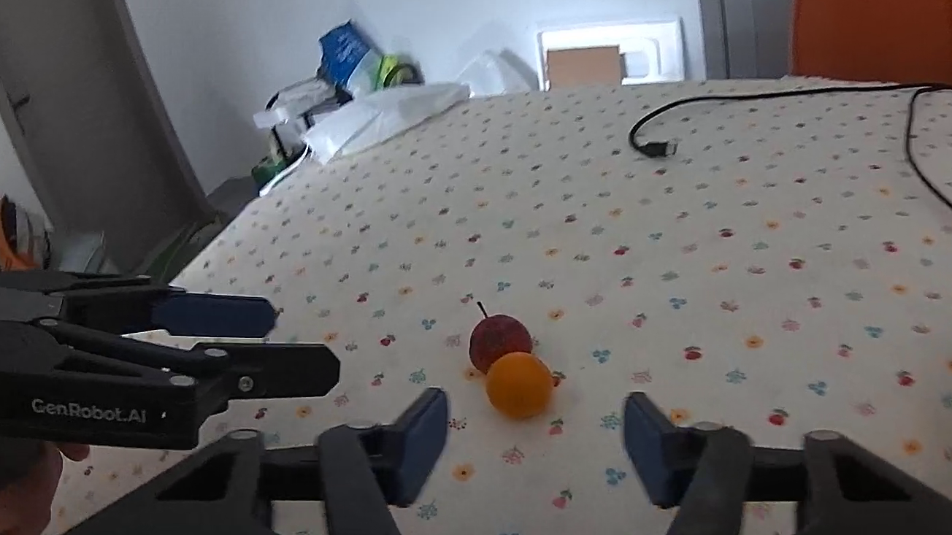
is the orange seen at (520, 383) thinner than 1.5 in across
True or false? True
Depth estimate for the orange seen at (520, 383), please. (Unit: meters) Approx. 0.192 m
